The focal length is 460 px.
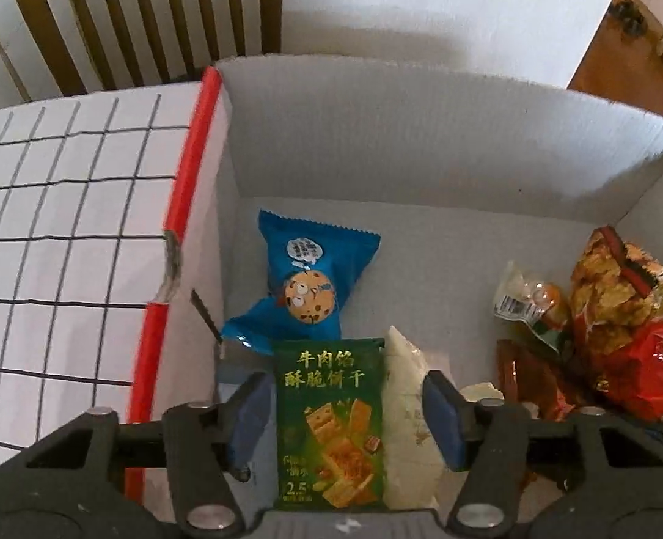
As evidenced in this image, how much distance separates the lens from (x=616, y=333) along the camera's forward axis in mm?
181

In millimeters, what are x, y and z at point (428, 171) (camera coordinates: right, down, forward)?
(57, -58, 263)

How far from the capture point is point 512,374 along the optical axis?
9.19 inches

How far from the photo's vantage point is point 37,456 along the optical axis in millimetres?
70

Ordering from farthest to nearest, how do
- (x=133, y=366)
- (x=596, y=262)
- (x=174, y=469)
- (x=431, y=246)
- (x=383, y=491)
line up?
1. (x=431, y=246)
2. (x=133, y=366)
3. (x=596, y=262)
4. (x=383, y=491)
5. (x=174, y=469)

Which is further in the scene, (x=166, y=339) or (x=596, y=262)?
(x=596, y=262)

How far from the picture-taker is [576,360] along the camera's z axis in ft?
0.692

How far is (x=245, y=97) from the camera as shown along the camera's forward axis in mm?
215

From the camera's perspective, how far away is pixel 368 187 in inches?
10.87

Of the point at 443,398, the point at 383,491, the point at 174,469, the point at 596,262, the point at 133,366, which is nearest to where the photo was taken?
the point at 174,469

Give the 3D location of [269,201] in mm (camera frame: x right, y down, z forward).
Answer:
(-39, -43, 285)

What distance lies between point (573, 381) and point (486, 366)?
5.3 centimetres

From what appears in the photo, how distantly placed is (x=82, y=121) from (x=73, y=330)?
17.9cm

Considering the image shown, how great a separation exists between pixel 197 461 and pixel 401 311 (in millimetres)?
197

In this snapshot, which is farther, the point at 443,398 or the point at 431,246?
the point at 431,246

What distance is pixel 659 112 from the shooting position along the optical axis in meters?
1.526

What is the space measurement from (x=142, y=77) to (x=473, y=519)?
35.59 inches

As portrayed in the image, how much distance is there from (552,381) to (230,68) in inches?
8.86

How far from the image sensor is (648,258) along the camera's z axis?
19.1cm

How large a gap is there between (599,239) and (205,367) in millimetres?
222

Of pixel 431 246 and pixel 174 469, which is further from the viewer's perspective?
pixel 431 246

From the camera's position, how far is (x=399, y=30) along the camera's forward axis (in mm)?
991

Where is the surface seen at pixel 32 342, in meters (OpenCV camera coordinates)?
(-0.191, 0.046, 0.244)
